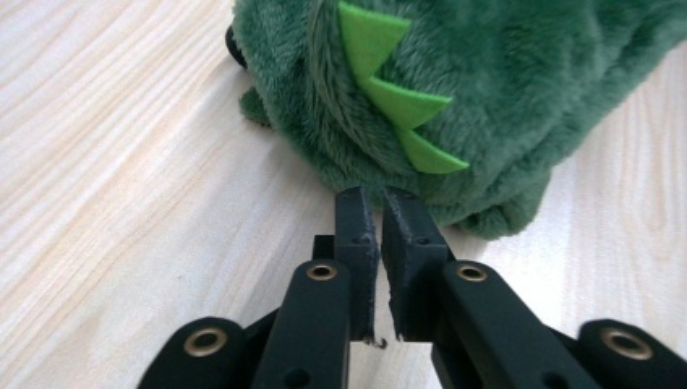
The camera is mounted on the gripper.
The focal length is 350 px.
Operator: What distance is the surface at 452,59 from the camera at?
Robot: Depth: 0.097 m.
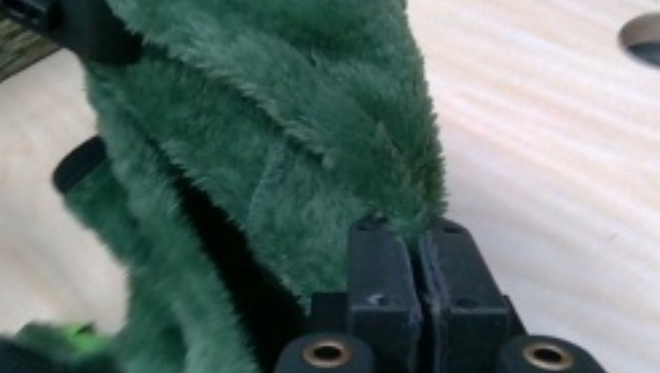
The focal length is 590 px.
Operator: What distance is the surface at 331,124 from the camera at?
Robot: Depth: 0.107 m.
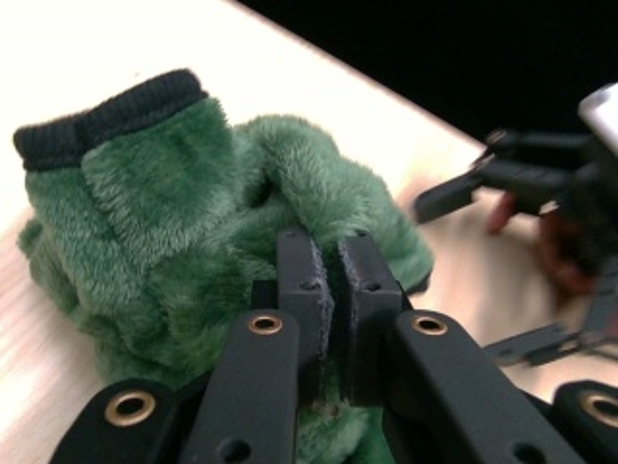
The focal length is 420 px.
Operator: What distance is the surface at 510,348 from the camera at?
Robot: Depth: 0.206 m.
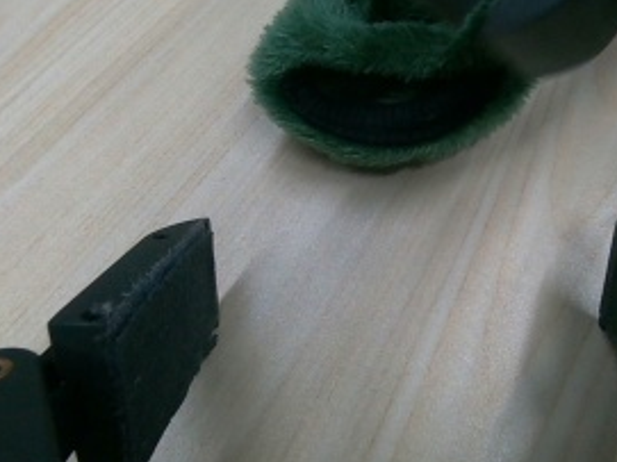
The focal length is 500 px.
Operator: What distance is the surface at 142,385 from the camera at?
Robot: Depth: 0.065 m.
